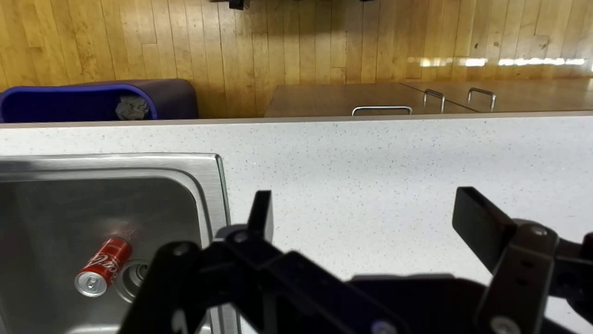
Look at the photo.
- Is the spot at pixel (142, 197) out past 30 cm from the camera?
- yes
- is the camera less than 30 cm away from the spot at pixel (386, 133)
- no
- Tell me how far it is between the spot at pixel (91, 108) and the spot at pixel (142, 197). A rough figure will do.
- 42 cm
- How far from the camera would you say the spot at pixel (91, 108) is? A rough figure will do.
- 87 cm
